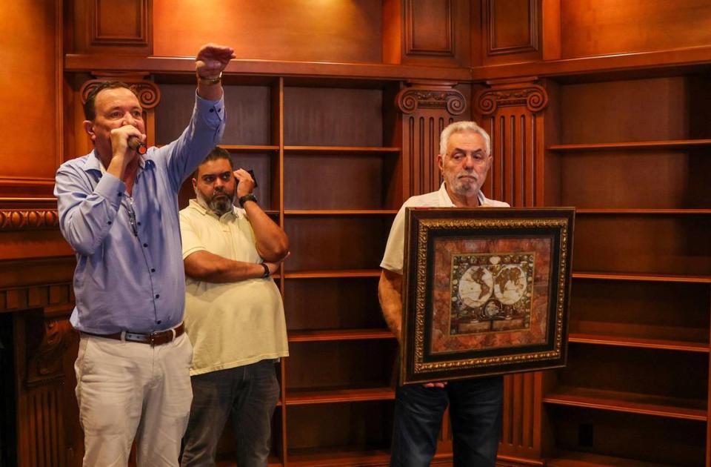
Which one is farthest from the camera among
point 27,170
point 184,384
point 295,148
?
point 295,148

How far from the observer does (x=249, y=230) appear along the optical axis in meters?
3.16

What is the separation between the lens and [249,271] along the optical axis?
118 inches

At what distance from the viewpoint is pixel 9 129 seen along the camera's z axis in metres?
3.18

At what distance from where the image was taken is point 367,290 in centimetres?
420

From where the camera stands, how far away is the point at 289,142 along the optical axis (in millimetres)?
4145

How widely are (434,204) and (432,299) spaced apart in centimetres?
42

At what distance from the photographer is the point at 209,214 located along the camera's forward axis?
3.08 meters

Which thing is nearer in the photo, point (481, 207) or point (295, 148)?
point (481, 207)

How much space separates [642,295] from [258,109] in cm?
233

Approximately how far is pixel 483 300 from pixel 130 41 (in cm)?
236

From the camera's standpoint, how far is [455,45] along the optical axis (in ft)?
13.2

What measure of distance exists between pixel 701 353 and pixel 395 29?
92.8 inches

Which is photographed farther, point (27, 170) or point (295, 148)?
point (295, 148)

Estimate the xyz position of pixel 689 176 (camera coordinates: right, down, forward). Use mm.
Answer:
(1754, -297, 3854)

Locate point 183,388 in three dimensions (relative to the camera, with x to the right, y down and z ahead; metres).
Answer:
(-0.49, 0.44, 2.07)

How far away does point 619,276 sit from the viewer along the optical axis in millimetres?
3738

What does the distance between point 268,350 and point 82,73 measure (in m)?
1.77

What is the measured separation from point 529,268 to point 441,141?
21.8 inches

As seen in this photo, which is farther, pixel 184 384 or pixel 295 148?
pixel 295 148

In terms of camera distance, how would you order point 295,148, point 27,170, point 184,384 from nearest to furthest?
1. point 184,384
2. point 27,170
3. point 295,148

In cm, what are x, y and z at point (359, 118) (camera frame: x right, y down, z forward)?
(2, -66, 422)

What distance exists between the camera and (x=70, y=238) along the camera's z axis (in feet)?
6.13
